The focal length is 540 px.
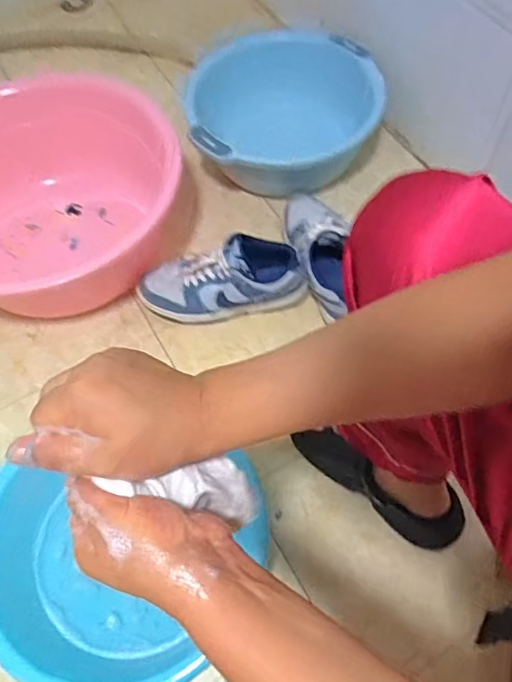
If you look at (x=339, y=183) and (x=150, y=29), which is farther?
(x=150, y=29)

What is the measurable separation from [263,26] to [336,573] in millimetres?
1240

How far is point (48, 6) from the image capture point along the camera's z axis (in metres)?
1.409

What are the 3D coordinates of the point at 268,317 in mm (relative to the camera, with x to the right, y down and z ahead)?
(21, -39, 928)

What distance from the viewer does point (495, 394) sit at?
31.2cm

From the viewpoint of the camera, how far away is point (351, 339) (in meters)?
0.312

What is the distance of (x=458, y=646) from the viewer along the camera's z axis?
0.665 metres

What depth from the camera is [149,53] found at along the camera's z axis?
131.2 centimetres

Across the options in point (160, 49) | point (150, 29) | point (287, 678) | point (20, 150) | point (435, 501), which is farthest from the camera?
point (150, 29)

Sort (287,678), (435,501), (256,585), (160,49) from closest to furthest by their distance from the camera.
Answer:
(287,678) → (256,585) → (435,501) → (160,49)

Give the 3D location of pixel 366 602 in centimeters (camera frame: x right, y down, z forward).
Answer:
(14.7, 34.9, 70.5)

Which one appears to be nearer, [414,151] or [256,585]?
[256,585]

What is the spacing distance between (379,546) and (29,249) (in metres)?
0.802

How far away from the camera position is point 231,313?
0.927 meters

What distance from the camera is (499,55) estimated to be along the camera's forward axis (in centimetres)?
84.0

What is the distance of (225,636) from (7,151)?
38.49 inches

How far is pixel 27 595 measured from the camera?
0.627 metres

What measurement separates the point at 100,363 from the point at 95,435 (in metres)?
0.044

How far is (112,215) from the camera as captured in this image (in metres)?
1.053

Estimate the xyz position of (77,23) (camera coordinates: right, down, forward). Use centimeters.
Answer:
(-44.8, -79.6, 141.3)

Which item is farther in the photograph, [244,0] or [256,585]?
[244,0]

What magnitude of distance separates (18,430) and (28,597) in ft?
0.947

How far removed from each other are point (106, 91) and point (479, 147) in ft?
2.204
